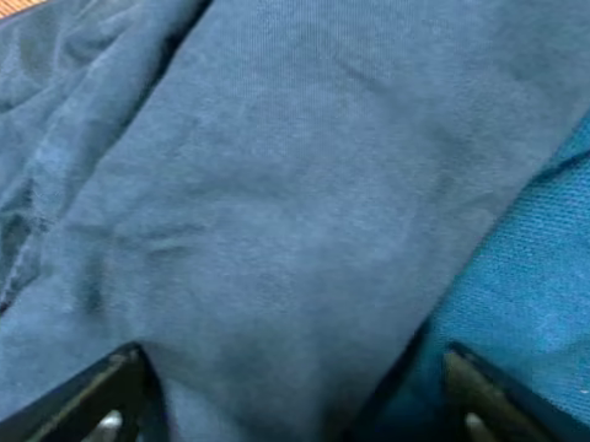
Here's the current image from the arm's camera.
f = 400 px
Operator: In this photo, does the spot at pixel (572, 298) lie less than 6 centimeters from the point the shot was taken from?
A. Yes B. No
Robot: B
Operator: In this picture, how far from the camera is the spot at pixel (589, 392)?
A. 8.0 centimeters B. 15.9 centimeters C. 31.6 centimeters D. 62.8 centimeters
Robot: A
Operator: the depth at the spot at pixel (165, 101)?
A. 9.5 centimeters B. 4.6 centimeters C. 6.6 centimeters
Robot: A
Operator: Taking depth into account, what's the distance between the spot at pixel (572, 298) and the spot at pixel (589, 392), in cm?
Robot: 1.9 centimeters
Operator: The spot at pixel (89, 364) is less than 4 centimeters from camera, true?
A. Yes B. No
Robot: B
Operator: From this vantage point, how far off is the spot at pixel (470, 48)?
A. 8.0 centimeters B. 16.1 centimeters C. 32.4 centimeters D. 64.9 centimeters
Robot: A
